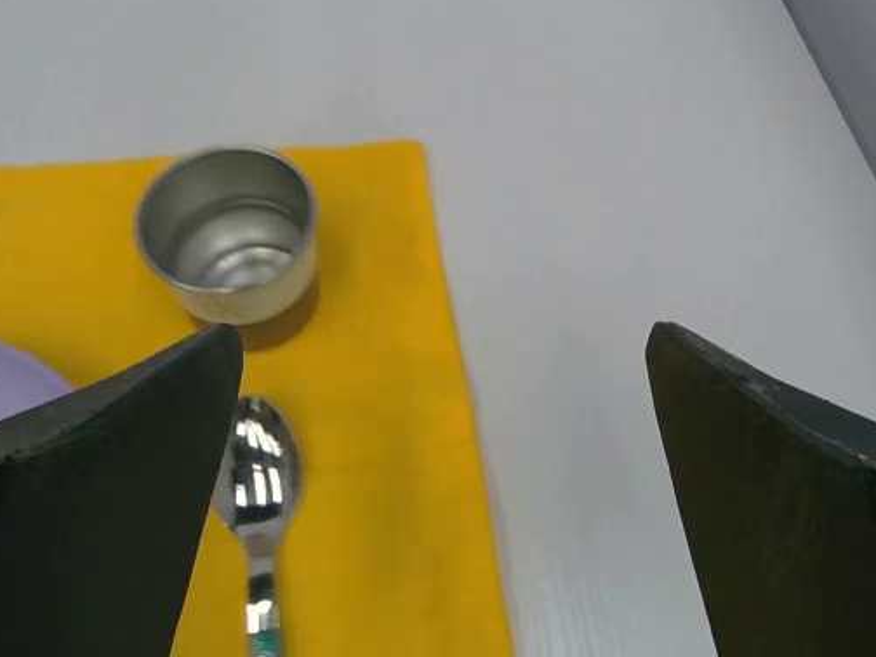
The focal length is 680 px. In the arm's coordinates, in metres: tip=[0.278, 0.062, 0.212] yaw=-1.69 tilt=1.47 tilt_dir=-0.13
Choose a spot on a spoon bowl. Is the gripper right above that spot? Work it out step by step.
Spoon bowl: at (258, 480)
Where the gripper would land: (419, 530)
Gap right in the image ≈ -0.072 m
Gap up in the image ≈ 0.015 m
Image right, in the arm's axes = (cos(yaw), sin(yaw)) = (cos(-1.69), sin(-1.69)) = (-0.119, -0.993)
Image up, in the arm's axes = (-sin(yaw), cos(yaw)) = (0.993, -0.119)
Move = gap right × image right + gap up × image up = -0.072 × (-0.119, -0.993) + 0.015 × (0.993, -0.119) = (0.023, 0.070) m
Target = tip + move = (0.278, 0.062) + (0.023, 0.070) = (0.301, 0.132) m
Length of the move = √(0.023² + 0.070²) = 0.074 m
Lined up (within 0.02 m)? 0.074 ≥ 0.02, so no
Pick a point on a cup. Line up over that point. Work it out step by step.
Cup: at (230, 233)
Where the gripper would land: (419, 530)
Gap right in the image ≈ -0.104 m
Gap up in the image ≈ 0.139 m
Image right, in the arm's axes = (cos(yaw), sin(yaw)) = (cos(-1.69), sin(-1.69)) = (-0.119, -0.993)
Image up, in the arm's axes = (-sin(yaw), cos(yaw)) = (0.993, -0.119)
Move = gap right × image right + gap up × image up = -0.104 × (-0.119, -0.993) + 0.139 × (0.993, -0.119) = (0.150, 0.087) m
Target = tip + move = (0.278, 0.062) + (0.150, 0.087) = (0.428, 0.149) m
Length of the move = √(0.150² + 0.087²) = 0.173 m
Already lined up (within 0.02 m)? 0.173 ≥ 0.02, so no
